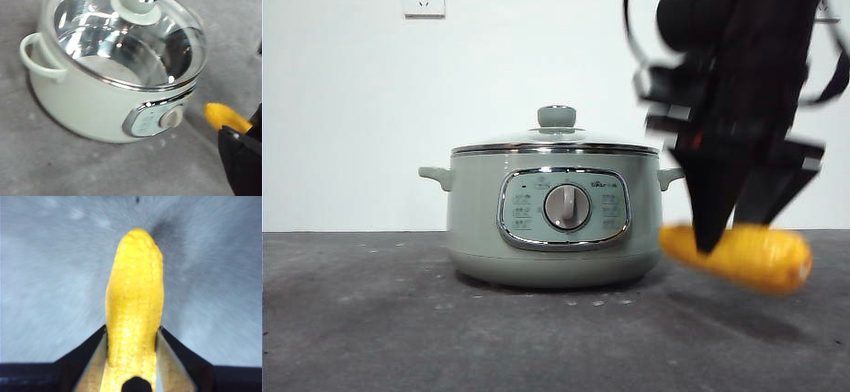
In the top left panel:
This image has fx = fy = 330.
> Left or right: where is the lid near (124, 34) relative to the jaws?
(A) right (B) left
A
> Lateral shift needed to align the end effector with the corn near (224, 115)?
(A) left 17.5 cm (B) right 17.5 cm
B
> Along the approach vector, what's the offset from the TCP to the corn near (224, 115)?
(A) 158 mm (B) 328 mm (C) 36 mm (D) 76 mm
B
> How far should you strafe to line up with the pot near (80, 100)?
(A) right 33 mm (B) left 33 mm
B
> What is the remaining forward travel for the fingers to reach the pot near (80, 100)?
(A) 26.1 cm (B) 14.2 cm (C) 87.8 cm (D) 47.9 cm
A
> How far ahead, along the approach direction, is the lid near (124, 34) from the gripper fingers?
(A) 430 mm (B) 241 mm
A
